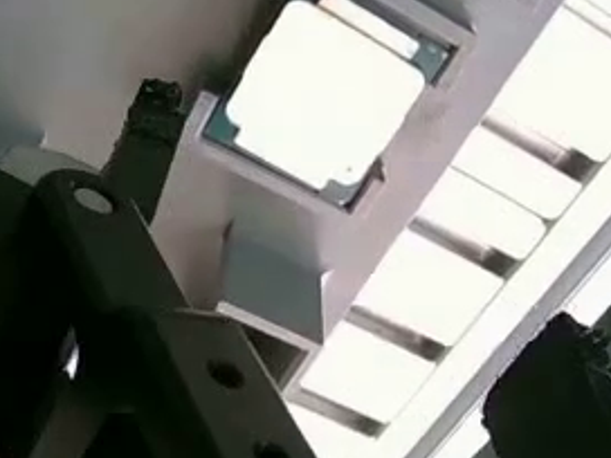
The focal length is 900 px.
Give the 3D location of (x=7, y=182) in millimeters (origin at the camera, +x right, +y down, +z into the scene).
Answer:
(-37, -6, 112)

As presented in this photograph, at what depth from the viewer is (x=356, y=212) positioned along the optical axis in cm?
25.9

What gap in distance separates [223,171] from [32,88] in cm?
5.9

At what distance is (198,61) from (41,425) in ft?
0.541

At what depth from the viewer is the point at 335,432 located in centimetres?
32.4

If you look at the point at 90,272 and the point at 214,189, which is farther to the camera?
the point at 214,189

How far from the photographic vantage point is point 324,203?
0.844 ft

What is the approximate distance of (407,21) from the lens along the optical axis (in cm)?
23.4

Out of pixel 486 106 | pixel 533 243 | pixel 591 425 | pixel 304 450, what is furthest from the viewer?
pixel 533 243

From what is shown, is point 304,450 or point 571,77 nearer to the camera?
point 304,450

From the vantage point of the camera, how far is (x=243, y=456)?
0.249 ft

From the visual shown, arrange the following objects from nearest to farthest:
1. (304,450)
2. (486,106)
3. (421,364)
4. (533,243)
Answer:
(304,450)
(486,106)
(533,243)
(421,364)

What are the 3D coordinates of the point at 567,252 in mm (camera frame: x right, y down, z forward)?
(84, 8, 289)

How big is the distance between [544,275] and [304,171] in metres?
0.094

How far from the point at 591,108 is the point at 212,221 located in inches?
4.63

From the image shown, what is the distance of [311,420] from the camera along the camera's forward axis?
321mm

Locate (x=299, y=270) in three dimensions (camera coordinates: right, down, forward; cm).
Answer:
(-0.2, 1.3, 27.7)

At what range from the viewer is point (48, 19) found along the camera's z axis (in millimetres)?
245

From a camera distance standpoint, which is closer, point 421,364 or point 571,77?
point 571,77

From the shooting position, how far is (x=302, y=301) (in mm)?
262

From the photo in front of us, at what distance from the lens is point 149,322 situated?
0.090 metres

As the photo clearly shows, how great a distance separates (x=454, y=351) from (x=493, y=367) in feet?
0.053
